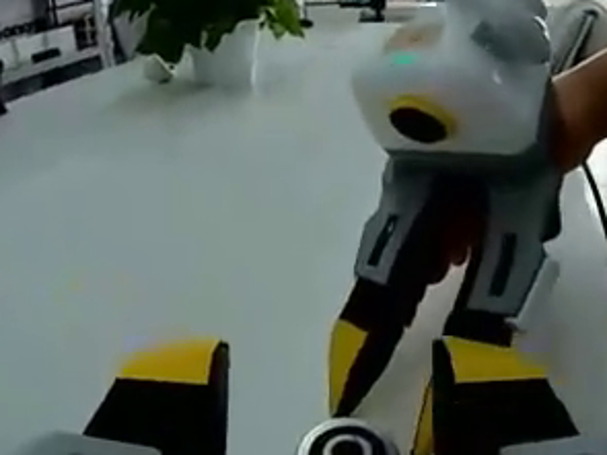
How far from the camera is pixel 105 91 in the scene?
34.51 inches

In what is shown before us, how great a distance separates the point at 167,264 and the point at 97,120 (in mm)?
477

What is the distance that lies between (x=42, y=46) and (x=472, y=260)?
2675 millimetres

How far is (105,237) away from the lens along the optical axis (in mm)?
354

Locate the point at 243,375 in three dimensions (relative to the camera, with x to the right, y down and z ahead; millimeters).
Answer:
(-33, 82, 227)

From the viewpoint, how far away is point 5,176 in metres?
0.487

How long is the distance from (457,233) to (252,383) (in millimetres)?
132

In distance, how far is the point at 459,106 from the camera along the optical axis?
0.470ft

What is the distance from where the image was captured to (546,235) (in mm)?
157

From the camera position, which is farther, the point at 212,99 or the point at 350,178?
the point at 212,99

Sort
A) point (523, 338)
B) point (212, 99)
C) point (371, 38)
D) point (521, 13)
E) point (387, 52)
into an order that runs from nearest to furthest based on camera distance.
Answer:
point (521, 13) → point (387, 52) → point (523, 338) → point (212, 99) → point (371, 38)

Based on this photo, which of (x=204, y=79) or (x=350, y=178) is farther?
(x=204, y=79)

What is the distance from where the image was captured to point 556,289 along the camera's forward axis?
0.254 metres

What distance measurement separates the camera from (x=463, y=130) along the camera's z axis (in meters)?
0.153

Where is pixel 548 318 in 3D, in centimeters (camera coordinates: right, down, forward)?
(14.7, 6.2, 23.5)

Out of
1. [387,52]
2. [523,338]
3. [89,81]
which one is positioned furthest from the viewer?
[89,81]

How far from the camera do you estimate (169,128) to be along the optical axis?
60.7cm

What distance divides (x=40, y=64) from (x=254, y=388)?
2331 mm

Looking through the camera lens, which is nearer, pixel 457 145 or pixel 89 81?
pixel 457 145

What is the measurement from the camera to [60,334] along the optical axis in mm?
251

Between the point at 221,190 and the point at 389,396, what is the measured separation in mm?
276

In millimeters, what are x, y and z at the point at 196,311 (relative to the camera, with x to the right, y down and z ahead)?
(-69, 56, 274)

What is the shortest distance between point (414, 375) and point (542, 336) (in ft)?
0.265
